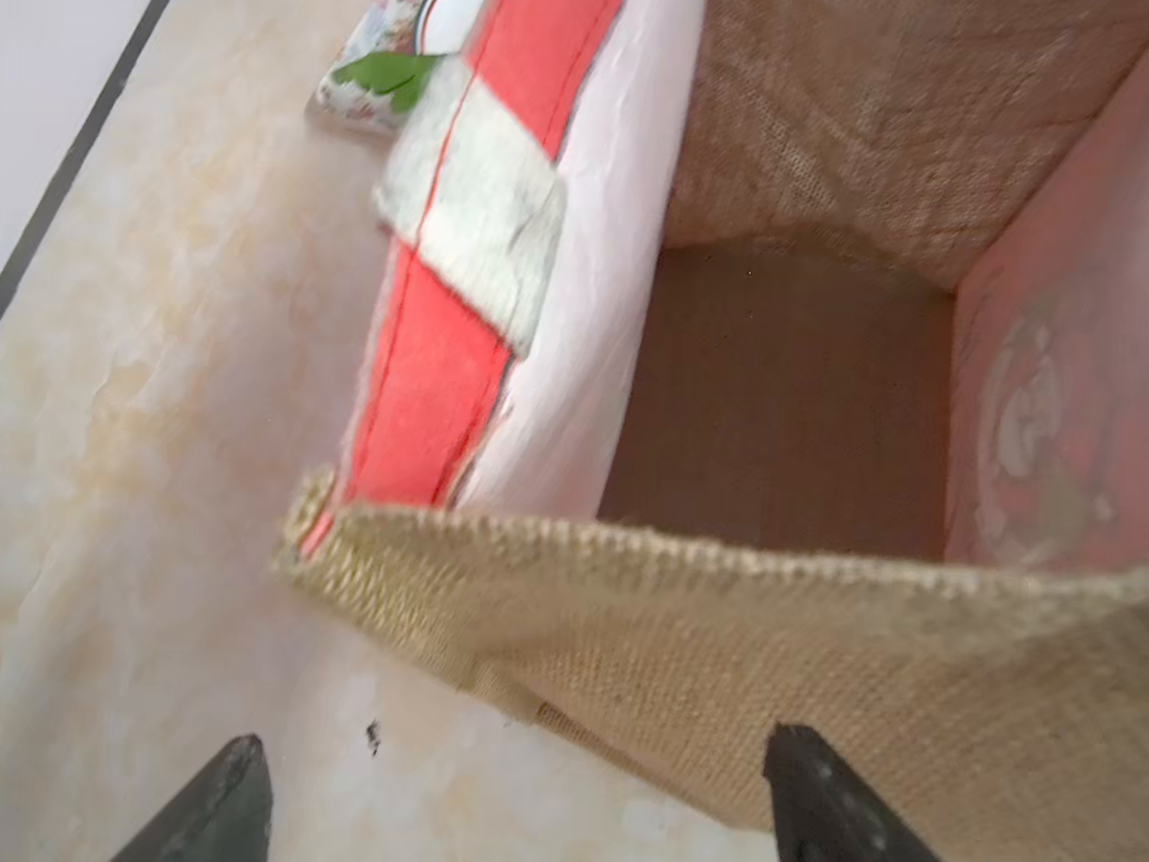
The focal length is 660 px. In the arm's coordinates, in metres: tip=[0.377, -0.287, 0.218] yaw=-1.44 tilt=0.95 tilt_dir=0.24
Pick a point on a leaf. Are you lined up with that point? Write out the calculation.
Leaf: at (392, 73)
Going straight down, the gripper lands at: (591, 760)
Offset right in the image ≈ -0.100 m
Offset up in the image ≈ 0.353 m
Image right, in the arm's axes = (cos(yaw), sin(yaw)) = (cos(-1.44), sin(-1.44)) = (0.130, -0.991)
Image up, in the arm's axes = (-sin(yaw), cos(yaw)) = (0.991, 0.130)
Move = offset right × image right + offset up × image up = -0.100 × (0.130, -0.991) + 0.353 × (0.991, 0.130) = (0.337, 0.145) m
Target = tip + move = (0.377, -0.287) + (0.337, 0.145) = (0.714, -0.142) m
Distance to move = √(0.337² + 0.145²) = 0.367 m
Lined up (within 0.02 m)? 0.367 ≥ 0.02, so no
